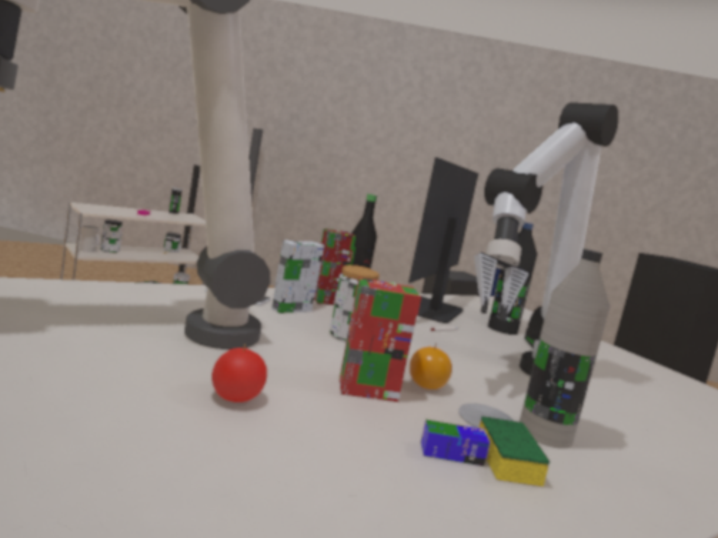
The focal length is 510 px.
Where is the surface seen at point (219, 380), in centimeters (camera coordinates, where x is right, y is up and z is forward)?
(-19.5, -15.5, 72.2)

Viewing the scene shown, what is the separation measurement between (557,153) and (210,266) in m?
0.68

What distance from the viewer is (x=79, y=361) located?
0.78 meters

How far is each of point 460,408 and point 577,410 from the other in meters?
0.18

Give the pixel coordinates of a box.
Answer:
[333,263]

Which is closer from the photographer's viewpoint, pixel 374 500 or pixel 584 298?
pixel 374 500

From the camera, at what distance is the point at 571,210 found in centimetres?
99.5

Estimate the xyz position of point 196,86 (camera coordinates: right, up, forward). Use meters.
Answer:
(-0.271, 0.305, 0.839)

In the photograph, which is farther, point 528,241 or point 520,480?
point 528,241

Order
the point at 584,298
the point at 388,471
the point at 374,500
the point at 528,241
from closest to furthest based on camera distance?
the point at 374,500 → the point at 388,471 → the point at 584,298 → the point at 528,241

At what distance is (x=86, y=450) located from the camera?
584mm

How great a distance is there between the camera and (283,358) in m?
0.94

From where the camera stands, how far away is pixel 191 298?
1.18m

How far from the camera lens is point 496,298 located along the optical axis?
1.41 metres

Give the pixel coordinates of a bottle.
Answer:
[567, 354]

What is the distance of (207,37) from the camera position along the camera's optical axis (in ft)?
2.63

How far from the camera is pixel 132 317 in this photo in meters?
1.00

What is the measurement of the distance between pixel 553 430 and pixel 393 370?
0.26 meters

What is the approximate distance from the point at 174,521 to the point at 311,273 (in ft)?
2.48
